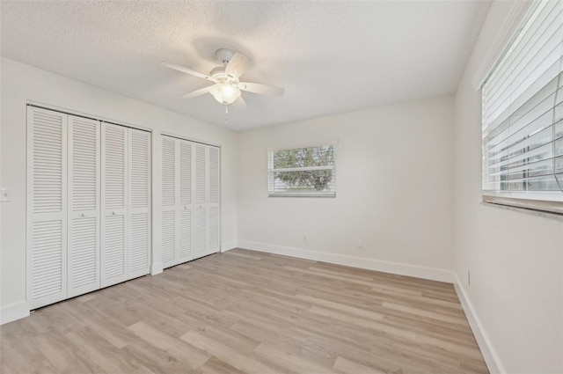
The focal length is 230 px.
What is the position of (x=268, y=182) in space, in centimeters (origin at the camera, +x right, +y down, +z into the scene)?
(-24, -8, 443)

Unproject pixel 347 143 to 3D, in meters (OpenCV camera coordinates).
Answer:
(1.03, -0.68, 3.63)

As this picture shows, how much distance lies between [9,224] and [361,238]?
3.97 metres

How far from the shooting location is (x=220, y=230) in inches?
175

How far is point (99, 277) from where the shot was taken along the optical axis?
2791 millimetres

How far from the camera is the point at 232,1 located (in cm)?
149

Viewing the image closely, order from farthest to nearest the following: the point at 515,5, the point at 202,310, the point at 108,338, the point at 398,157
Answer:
1. the point at 398,157
2. the point at 202,310
3. the point at 108,338
4. the point at 515,5

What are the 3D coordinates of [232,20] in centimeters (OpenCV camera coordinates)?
(-34, -117, 165)

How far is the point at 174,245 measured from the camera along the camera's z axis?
12.0ft

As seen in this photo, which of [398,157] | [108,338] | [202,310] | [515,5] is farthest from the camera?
[398,157]

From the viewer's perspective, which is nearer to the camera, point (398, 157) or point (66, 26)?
point (66, 26)

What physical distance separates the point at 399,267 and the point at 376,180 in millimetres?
1247

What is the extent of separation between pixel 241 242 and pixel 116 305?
250 centimetres

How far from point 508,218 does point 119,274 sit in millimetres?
3849

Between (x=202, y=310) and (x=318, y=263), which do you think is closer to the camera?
(x=202, y=310)

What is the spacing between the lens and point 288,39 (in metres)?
1.84

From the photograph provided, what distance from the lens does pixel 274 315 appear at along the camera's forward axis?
7.28ft

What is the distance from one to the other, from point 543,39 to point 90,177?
12.5 feet

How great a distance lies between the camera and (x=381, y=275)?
322 centimetres

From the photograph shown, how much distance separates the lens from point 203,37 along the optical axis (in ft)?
5.98

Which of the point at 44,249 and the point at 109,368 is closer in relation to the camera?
the point at 109,368

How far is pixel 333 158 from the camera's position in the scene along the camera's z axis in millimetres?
3748

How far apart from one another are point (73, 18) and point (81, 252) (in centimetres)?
231
